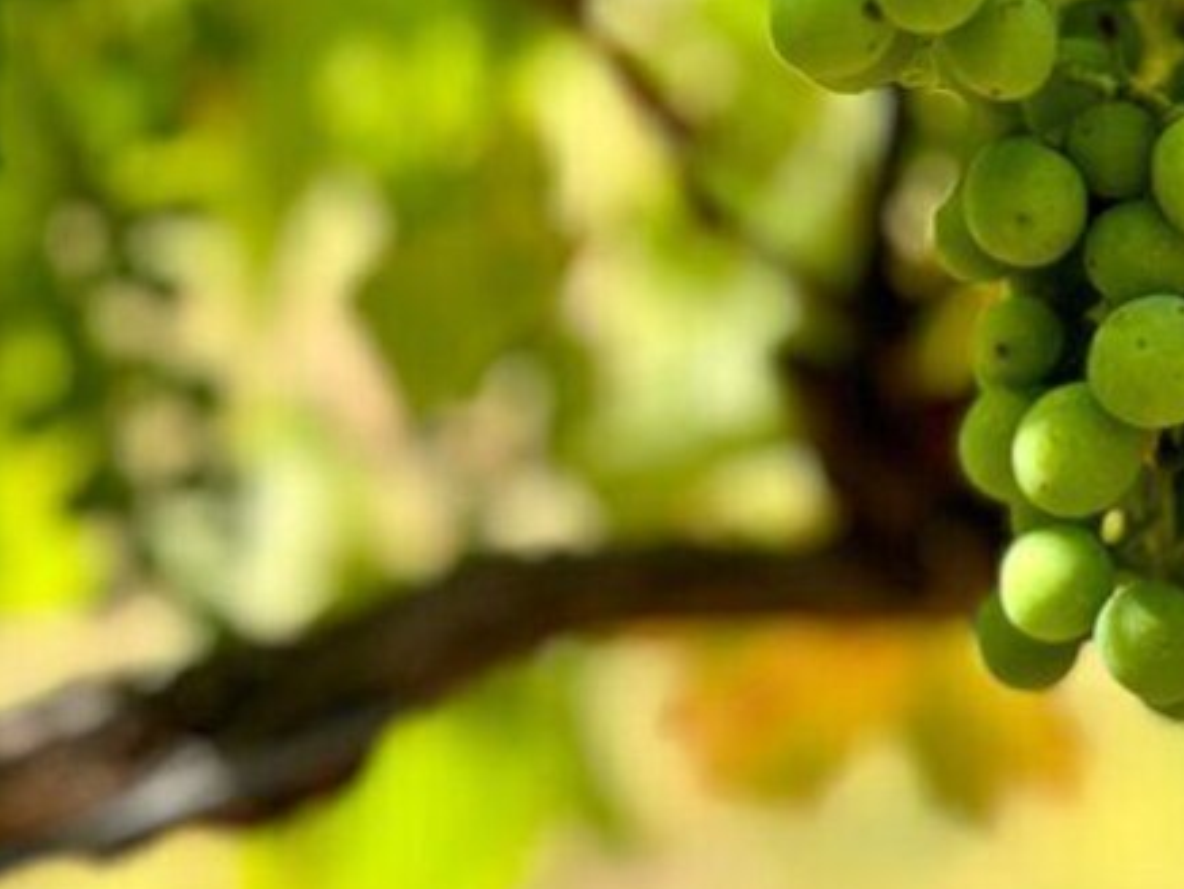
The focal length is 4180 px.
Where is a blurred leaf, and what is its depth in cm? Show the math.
Pixel: (862, 706)
Edges: (678, 695), (1074, 738)
Apparent size = sqrt((1074 - 678)^2 + (738 - 695)^2) = 398 px
True size ≈ 6.7 cm
Distance from the camera = focal length * true size / apparent size = 4180 * 6.7 / 398 = 70.4 cm
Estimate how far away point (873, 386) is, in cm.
58.5
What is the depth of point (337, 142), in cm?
64.9
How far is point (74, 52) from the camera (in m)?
0.615
